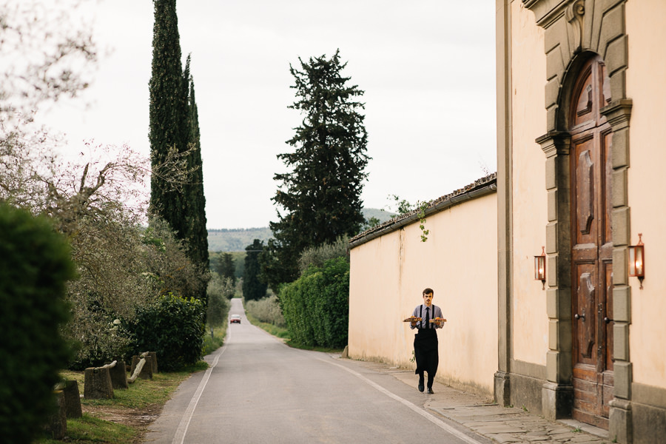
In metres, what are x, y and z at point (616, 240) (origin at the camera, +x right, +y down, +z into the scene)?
(3.13, 0.21, 7.58)

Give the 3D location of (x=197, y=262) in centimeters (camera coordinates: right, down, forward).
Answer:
(-616, 184, 3139)

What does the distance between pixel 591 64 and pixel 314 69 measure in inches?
1321

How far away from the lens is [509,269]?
35.5 ft

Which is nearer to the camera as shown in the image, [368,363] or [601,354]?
[601,354]

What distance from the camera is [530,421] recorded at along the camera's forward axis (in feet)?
29.4

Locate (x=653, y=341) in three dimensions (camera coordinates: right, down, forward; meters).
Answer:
(3.22, 1.20, 6.90)

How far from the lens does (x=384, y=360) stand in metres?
20.5

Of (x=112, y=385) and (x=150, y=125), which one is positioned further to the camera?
(x=150, y=125)

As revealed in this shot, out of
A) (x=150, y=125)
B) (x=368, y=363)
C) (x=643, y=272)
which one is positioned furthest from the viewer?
(x=150, y=125)

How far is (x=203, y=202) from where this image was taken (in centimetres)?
3641

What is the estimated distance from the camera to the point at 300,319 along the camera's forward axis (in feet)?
119

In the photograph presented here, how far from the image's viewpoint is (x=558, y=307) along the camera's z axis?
29.8ft

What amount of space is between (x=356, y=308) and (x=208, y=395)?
557 inches

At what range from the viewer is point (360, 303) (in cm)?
2539

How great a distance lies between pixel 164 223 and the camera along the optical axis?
27.2m

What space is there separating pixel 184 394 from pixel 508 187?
7080 mm

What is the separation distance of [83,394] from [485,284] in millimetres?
7048

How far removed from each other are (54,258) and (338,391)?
30.0 feet

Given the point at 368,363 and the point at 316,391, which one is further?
the point at 368,363

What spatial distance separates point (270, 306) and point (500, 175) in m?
69.0

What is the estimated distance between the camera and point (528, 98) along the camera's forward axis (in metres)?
10.4

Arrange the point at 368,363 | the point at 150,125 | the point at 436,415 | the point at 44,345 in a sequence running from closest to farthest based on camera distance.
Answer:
the point at 44,345
the point at 436,415
the point at 368,363
the point at 150,125
